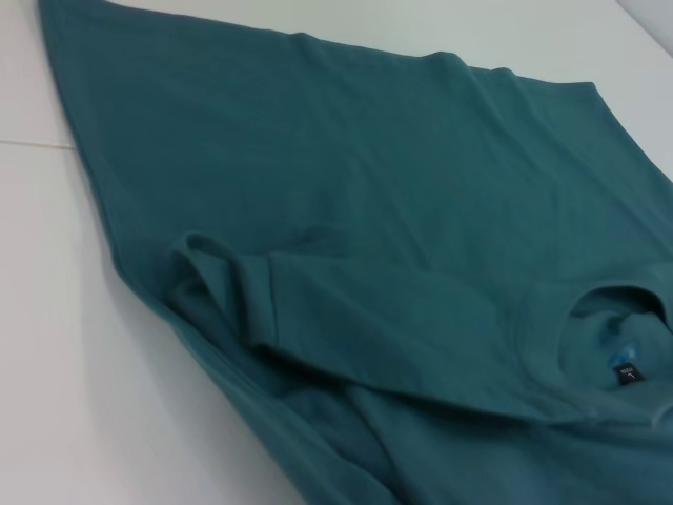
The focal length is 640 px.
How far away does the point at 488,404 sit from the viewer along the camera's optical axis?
31.4cm

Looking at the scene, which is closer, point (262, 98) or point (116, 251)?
point (116, 251)

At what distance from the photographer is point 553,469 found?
0.310 m

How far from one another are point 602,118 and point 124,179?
0.509m

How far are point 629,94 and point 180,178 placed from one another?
23.85 inches

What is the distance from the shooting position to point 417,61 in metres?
0.556

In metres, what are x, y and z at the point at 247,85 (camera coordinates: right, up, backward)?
(-0.053, 0.111, -0.416)

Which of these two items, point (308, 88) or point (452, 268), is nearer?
point (452, 268)

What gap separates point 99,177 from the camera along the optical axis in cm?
31.2

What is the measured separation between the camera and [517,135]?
0.538 meters

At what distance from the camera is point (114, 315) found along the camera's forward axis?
266 mm

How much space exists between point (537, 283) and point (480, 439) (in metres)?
0.139

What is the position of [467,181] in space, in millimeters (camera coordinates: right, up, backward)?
(98, 54, -457)

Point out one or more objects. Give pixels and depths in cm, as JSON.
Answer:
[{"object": "small label", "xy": [627, 374], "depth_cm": 38.4}]

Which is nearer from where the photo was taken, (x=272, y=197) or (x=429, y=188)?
(x=272, y=197)

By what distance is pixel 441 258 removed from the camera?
15.12 inches

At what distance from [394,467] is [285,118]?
23.3 centimetres

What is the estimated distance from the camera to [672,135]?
0.714 m
